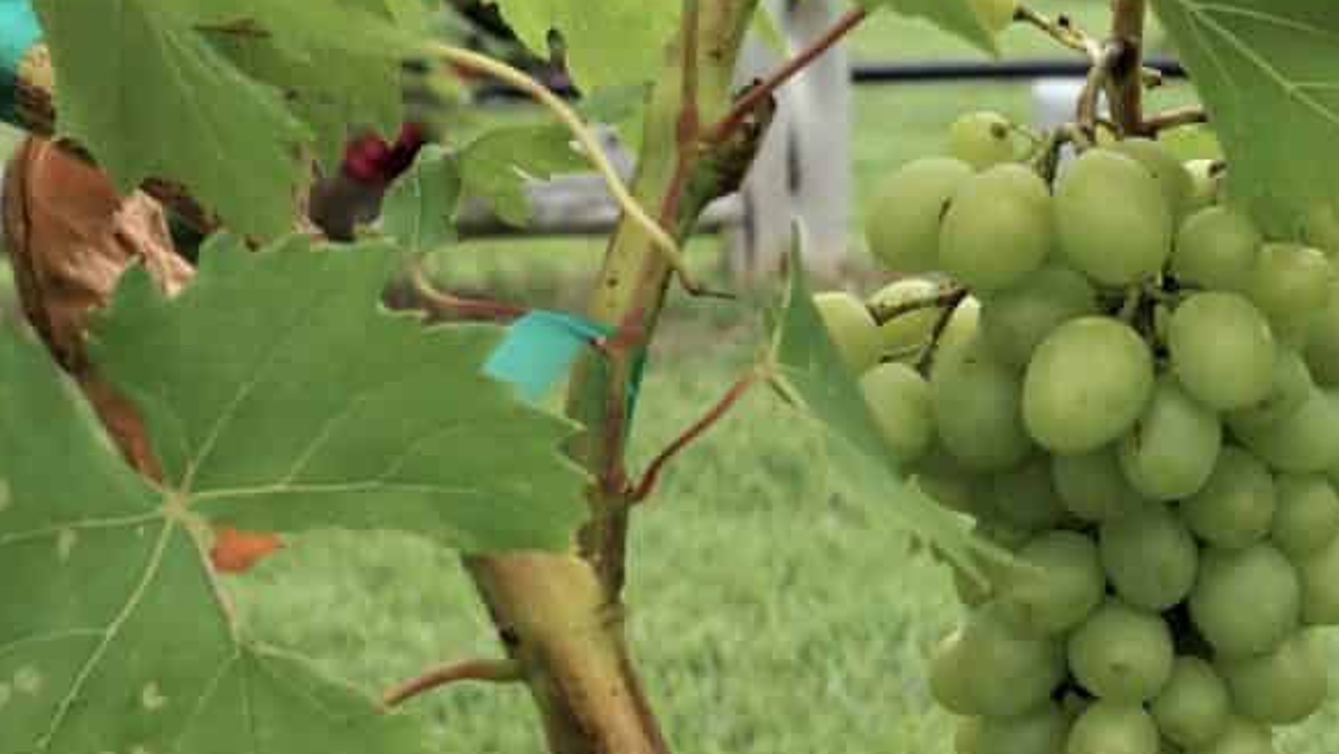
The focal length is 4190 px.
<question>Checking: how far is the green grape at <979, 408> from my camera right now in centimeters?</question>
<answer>84.8</answer>
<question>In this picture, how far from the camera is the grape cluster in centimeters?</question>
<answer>87.2</answer>
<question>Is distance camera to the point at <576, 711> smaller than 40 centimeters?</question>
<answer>No.</answer>
